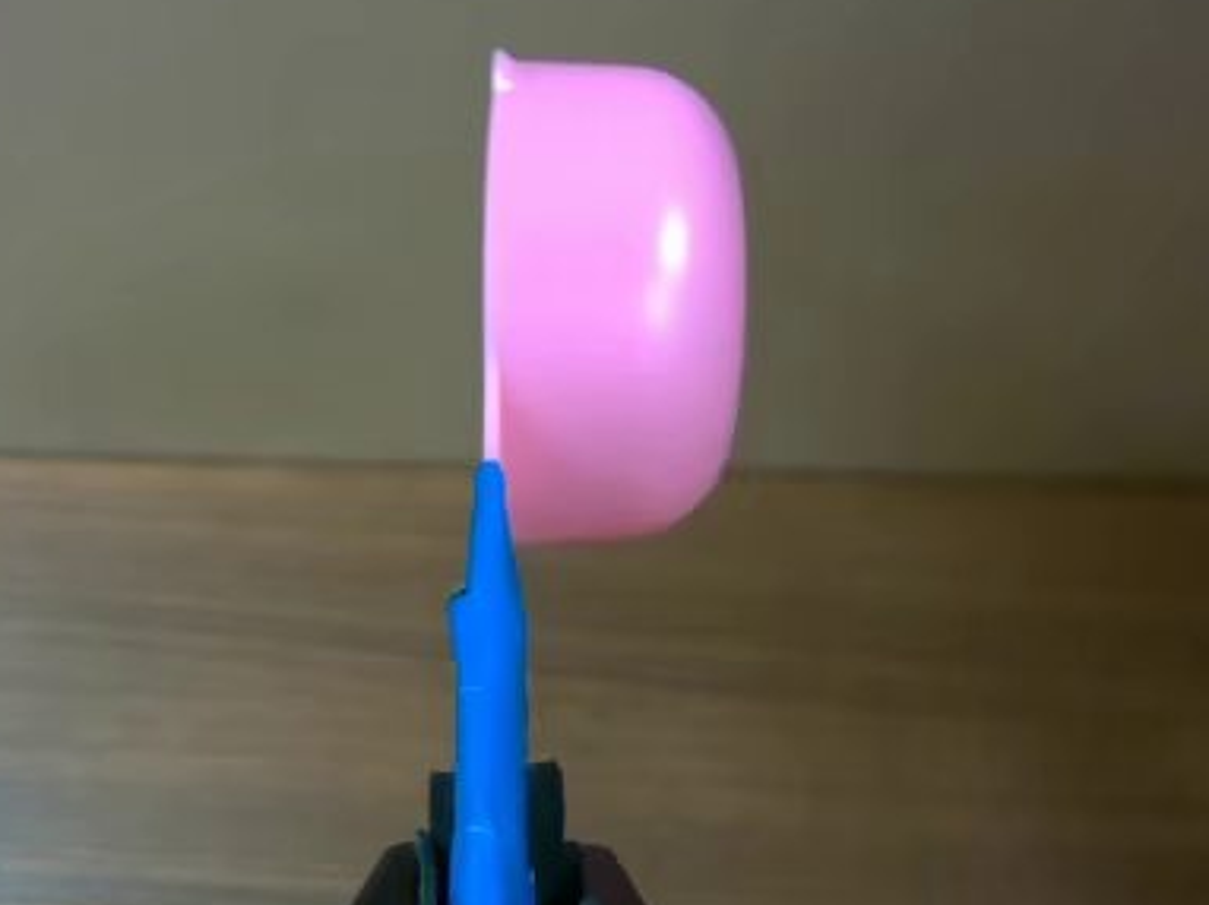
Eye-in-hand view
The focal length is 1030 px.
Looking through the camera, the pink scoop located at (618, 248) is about 132mm away.
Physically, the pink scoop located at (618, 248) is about 65mm in length.
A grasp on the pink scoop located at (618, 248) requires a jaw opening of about 34mm.
